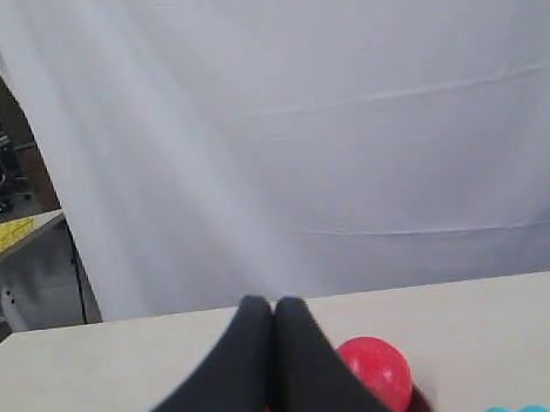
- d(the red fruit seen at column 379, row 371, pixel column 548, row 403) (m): 0.146
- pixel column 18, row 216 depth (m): 2.391
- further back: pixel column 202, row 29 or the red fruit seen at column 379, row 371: pixel column 202, row 29
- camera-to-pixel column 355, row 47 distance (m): 1.023
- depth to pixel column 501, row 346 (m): 0.602
